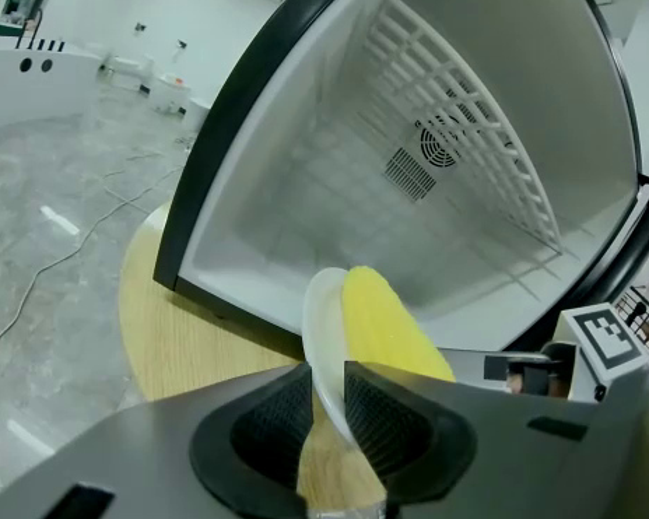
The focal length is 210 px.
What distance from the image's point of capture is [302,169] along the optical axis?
309mm

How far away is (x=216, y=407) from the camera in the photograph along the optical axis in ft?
0.18

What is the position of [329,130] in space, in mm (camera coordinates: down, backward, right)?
(-189, -281, 7)

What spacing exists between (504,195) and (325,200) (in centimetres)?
27.2

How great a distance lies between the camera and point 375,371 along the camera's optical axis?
0.09 m

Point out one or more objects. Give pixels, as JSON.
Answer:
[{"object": "corn", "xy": [392, 333]}]

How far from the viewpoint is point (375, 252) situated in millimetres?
388

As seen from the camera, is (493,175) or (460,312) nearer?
(493,175)

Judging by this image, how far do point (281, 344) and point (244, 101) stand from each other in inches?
8.75

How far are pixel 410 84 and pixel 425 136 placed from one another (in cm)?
10.5

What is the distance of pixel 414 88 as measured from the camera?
0.19 metres

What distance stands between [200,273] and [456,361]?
20.9 centimetres

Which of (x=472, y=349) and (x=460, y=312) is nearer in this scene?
(x=472, y=349)

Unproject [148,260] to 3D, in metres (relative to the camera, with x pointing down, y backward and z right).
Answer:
(0.001, -0.189, -0.188)

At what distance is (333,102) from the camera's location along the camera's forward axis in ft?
0.85

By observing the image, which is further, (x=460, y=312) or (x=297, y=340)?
(x=460, y=312)

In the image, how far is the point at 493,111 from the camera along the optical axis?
0.416ft

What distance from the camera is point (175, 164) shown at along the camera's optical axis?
167.5 centimetres
